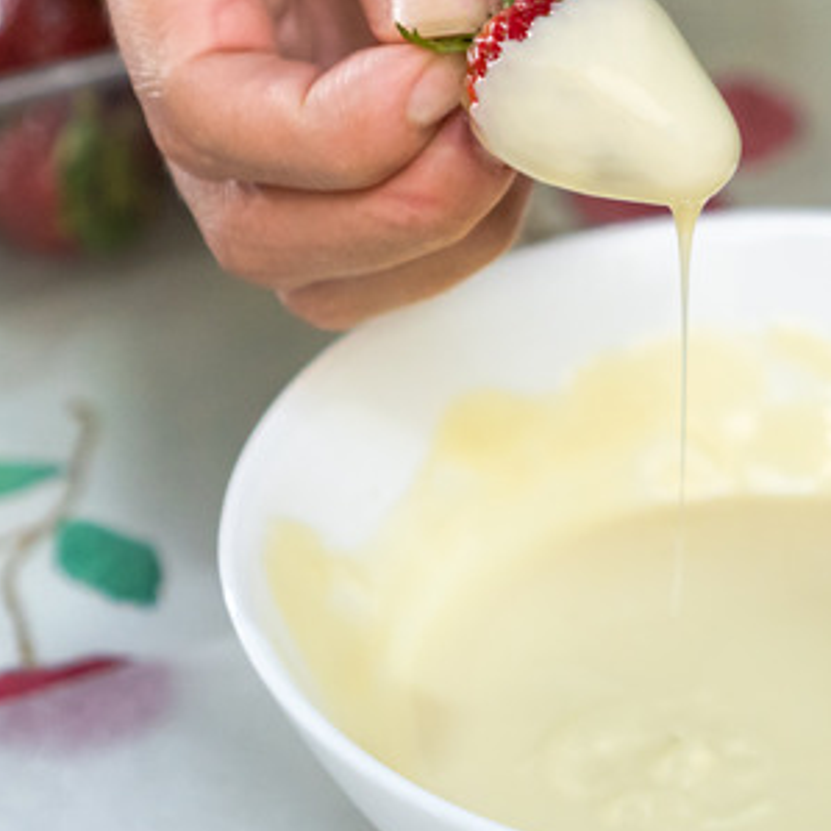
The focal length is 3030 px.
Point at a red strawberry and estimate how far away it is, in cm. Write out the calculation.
Location: (596, 90)
Endpoints: (404, 31), (732, 176)
Span in pixels = √((732 - 404)² + (176 - 31)²) = 359 px
Actual span ≈ 4.8 cm
Depth = focal length · actual span / span in pixels = 3030 · 4.8 / 359 = 40.5 cm
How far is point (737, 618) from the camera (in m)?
0.454
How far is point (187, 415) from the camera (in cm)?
50.7
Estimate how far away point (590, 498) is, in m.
0.487
